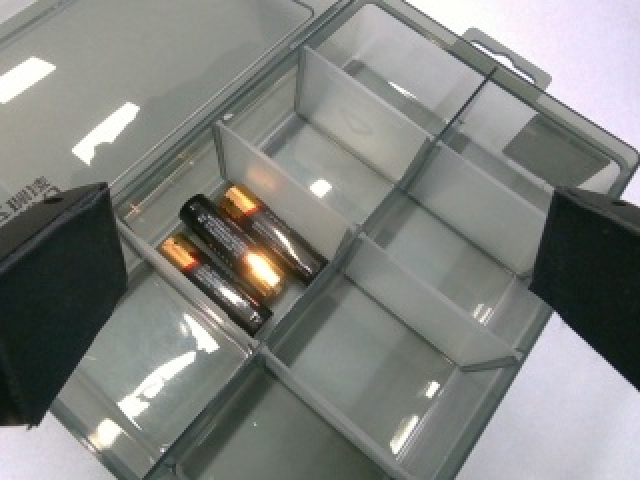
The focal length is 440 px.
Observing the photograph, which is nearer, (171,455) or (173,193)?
(171,455)

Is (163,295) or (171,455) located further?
(163,295)

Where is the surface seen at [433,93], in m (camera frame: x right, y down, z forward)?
(0.054, -0.070, 0.208)

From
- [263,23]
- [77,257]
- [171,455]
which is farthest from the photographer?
[263,23]

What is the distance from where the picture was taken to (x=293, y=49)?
0.555 feet

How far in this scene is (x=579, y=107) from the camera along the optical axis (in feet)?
0.756

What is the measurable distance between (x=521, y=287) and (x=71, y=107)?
212mm

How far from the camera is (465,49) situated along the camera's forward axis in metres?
0.183

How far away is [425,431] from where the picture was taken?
162 millimetres

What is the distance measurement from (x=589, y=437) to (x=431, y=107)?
157mm

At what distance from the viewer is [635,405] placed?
0.577 ft

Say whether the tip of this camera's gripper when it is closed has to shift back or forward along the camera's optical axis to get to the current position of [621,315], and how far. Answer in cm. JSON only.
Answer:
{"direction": "back", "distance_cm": 3.3}

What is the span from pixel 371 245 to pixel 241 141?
0.058 meters

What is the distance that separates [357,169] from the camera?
0.653 ft

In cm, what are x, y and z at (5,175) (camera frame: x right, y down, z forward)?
(-13.0, -2.7, 17.2)

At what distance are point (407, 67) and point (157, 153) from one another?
122mm

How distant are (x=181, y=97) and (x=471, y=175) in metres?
0.133

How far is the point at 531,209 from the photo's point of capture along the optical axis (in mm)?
155

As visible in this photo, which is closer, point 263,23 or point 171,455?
point 171,455

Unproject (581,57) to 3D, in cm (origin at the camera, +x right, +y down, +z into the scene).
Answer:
(14.4, -10.1, 24.4)

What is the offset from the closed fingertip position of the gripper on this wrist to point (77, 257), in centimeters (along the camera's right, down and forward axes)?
(-4.3, 0.8, -3.5)

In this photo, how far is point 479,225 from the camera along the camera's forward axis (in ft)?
0.588

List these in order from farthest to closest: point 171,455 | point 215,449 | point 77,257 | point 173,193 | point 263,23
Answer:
point 263,23 > point 173,193 > point 215,449 > point 171,455 > point 77,257

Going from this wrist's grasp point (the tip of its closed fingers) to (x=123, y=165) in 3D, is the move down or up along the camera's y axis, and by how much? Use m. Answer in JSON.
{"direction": "up", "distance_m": 0.027}

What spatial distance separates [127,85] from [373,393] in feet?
0.569

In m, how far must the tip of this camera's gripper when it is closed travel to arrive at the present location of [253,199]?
0.072

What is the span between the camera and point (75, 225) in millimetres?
72
